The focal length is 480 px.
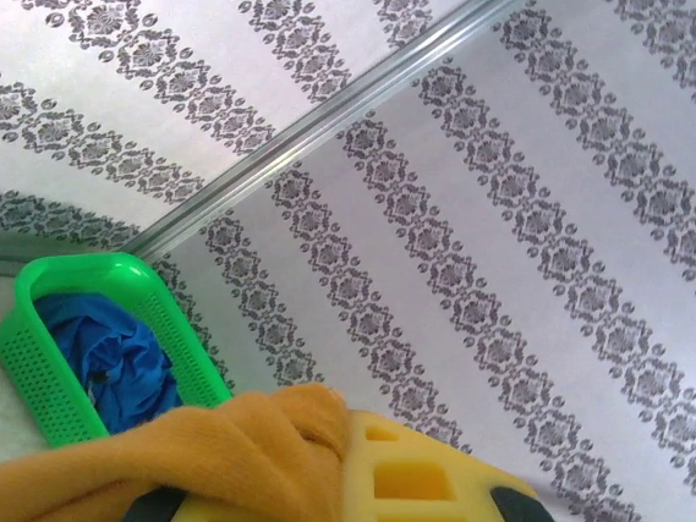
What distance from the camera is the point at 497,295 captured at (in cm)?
65.1

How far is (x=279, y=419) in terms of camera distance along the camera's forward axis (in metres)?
0.078

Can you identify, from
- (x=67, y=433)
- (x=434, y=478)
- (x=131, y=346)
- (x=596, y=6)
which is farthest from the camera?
(x=596, y=6)

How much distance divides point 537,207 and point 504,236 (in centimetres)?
5.7

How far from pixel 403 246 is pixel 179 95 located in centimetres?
35.3

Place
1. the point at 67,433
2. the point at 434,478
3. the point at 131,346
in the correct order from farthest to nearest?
1. the point at 131,346
2. the point at 67,433
3. the point at 434,478

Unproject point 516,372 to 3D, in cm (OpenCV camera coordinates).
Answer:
(22.1, 14.6, 63.6)

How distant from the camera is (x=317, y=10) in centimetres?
54.8

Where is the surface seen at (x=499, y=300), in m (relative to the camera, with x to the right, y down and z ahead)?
(0.203, 0.052, 0.650)

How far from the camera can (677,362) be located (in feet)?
1.927

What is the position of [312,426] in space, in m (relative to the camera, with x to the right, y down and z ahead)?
(-0.006, 0.028, 0.083)

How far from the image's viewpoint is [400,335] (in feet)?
2.235

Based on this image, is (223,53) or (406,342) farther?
(406,342)

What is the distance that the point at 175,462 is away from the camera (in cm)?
6.3

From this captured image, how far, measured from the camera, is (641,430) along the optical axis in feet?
1.940

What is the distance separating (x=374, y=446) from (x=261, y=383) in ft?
2.253

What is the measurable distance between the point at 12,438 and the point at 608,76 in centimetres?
83.0

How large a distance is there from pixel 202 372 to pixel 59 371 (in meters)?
0.258

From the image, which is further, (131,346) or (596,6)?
(596,6)

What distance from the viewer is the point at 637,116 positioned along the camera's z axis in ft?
2.045

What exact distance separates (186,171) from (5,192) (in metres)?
0.227

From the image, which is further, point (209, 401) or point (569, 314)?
point (209, 401)

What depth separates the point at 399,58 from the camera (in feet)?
2.262
